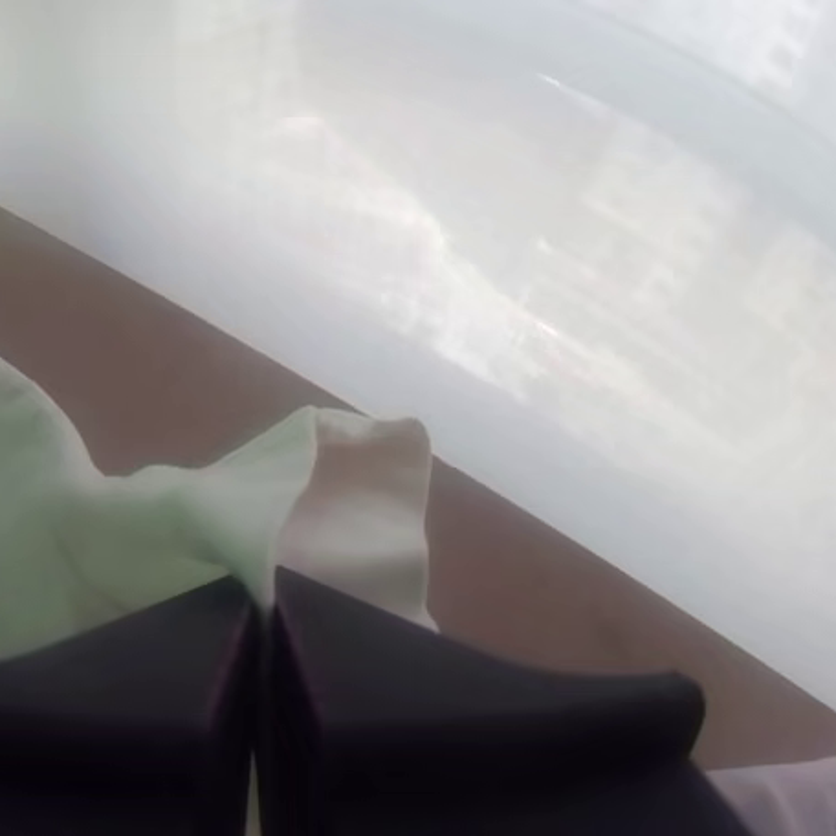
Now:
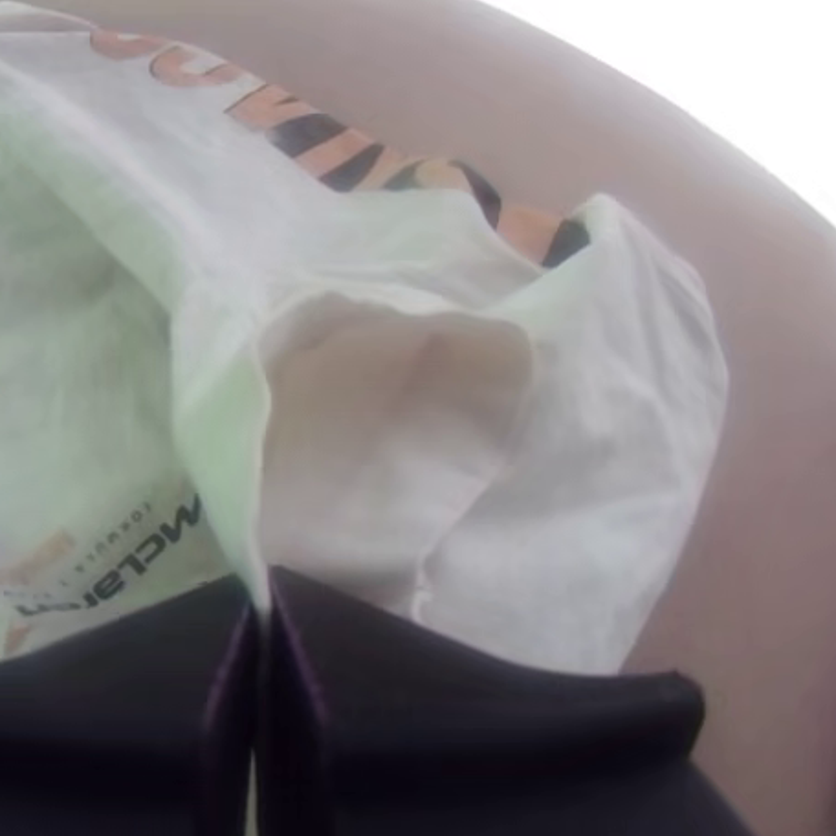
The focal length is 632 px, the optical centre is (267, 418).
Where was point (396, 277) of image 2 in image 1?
out of view
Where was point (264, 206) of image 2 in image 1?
out of view
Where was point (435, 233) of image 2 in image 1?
out of view
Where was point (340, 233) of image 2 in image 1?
out of view
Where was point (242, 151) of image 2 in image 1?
out of view
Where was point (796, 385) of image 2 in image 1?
out of view
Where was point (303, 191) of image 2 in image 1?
out of view
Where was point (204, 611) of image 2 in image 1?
on the gripper
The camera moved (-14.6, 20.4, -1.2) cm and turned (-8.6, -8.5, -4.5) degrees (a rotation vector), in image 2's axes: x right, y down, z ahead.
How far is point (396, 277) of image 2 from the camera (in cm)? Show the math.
Match in image 1: out of view, so can't triangulate
Estimated depth ~ 22.9 cm
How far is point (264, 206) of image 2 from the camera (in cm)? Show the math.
Match in image 1: out of view, so can't triangulate
Estimated depth ~ 24.9 cm
